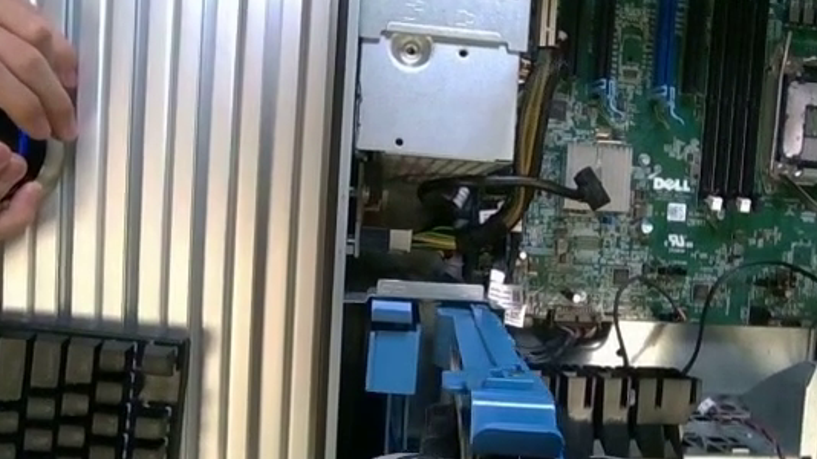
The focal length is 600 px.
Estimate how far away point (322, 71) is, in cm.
40.0
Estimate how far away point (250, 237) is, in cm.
40.1
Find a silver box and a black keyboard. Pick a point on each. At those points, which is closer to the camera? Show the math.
Silver box: pixel (441, 48), depth: about 23.8 cm
Black keyboard: pixel (71, 413), depth: about 36.1 cm
Depths: 23.8 < 36.1
Closer to the camera: silver box
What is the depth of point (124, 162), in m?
0.389
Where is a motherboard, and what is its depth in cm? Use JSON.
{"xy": [744, 117], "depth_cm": 40.9}
